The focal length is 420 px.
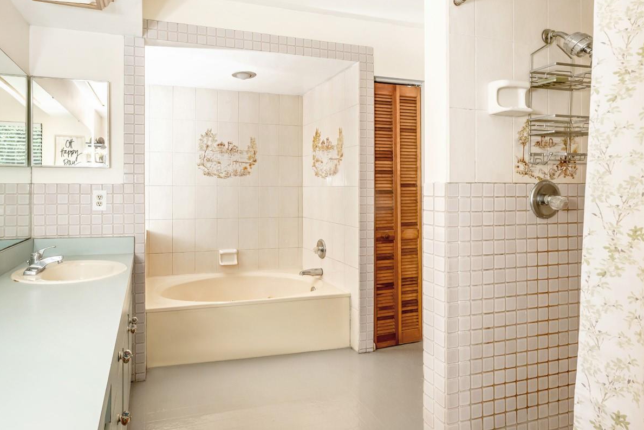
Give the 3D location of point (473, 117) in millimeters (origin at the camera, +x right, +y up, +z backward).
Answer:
(630, 413, -1809)

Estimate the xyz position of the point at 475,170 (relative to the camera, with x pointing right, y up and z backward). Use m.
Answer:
(0.64, 0.19, -1.82)

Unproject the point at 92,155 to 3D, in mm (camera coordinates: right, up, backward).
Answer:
(-1358, 352, -2355)

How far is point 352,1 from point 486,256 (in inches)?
76.2

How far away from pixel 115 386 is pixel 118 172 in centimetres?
168

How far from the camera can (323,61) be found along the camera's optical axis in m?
2.96

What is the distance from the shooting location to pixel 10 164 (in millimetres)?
1942

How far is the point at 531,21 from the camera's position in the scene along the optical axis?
6.31ft

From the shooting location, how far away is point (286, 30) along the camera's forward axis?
2816 millimetres

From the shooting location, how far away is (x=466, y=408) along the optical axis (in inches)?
72.5

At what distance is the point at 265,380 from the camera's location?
2.64 meters

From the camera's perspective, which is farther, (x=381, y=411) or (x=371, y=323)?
(x=371, y=323)

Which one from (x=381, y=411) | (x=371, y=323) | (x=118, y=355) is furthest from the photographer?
(x=371, y=323)

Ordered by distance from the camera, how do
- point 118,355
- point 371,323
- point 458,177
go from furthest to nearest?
point 371,323, point 458,177, point 118,355

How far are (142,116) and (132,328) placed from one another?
1.24 m

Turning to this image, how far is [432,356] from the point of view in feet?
6.20

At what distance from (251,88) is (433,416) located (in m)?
2.86

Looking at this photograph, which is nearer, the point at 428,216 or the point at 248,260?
the point at 428,216

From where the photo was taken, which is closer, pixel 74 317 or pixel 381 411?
pixel 74 317

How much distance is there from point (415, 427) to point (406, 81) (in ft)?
7.70

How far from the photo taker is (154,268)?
356 cm

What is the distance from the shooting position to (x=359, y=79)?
303 centimetres

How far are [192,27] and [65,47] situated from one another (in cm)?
75
